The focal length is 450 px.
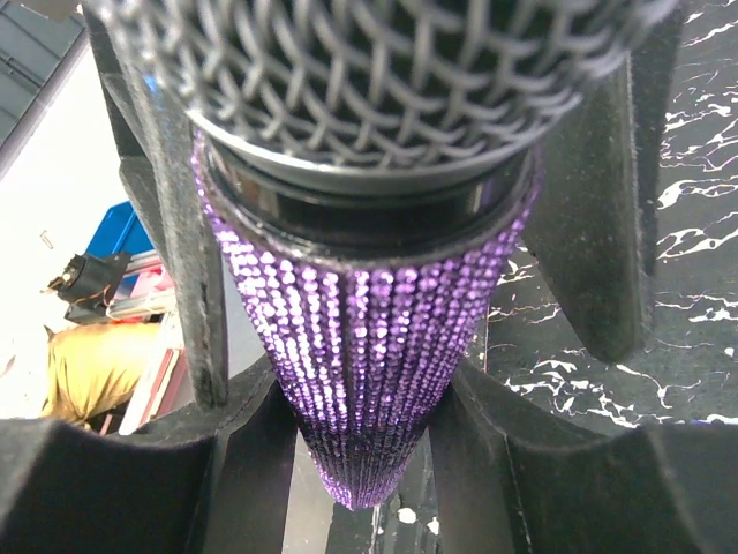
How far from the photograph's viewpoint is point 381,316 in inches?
2.49

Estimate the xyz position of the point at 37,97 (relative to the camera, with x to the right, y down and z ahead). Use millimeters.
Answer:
(-1497, -829, 2014)

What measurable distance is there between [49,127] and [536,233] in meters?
2.52

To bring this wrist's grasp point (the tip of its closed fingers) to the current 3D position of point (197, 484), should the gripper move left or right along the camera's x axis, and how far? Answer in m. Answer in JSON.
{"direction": "left", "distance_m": 0.019}

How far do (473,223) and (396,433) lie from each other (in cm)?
6.6

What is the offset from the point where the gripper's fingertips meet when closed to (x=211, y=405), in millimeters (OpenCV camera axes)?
(-28, 4, -65)

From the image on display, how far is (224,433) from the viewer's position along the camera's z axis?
69 millimetres

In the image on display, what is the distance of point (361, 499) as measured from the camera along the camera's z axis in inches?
6.18

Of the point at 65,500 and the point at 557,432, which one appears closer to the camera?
the point at 65,500

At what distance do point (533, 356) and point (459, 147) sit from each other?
16.46 inches

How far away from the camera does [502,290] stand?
0.48 meters

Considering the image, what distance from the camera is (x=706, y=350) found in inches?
13.94

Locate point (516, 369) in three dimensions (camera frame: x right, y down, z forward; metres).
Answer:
(0.140, 0.084, 0.431)

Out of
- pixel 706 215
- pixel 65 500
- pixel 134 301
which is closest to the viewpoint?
pixel 65 500

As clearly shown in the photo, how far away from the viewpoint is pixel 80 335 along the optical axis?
944 millimetres

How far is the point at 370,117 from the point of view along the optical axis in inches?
1.68

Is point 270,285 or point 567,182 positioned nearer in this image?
point 270,285

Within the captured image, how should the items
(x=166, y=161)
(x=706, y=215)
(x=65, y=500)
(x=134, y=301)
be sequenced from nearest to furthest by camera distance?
(x=65, y=500), (x=166, y=161), (x=706, y=215), (x=134, y=301)

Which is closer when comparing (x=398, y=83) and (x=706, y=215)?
(x=398, y=83)

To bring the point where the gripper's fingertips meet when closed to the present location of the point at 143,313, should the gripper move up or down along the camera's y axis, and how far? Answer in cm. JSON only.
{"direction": "down", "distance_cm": 4.4}

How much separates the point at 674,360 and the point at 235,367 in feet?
1.76

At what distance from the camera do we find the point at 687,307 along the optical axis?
375mm

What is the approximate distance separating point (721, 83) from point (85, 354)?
3.606 feet

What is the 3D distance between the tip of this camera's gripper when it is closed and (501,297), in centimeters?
35.6

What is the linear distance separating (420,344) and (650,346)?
0.38 m

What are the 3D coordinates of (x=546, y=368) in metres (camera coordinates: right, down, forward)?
(0.163, 0.080, 0.416)

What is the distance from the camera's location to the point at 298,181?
49 mm
